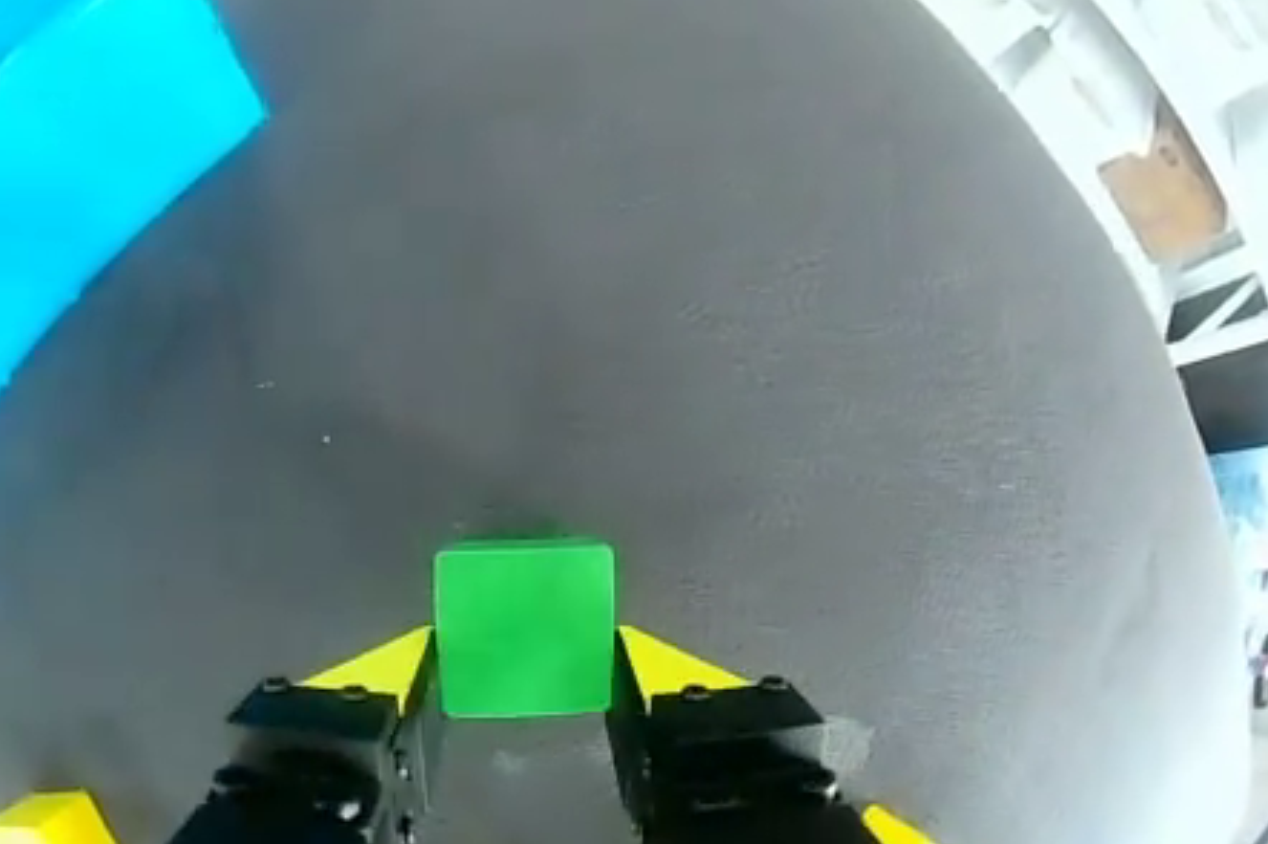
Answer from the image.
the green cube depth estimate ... 9 centimetres
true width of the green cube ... 3 centimetres
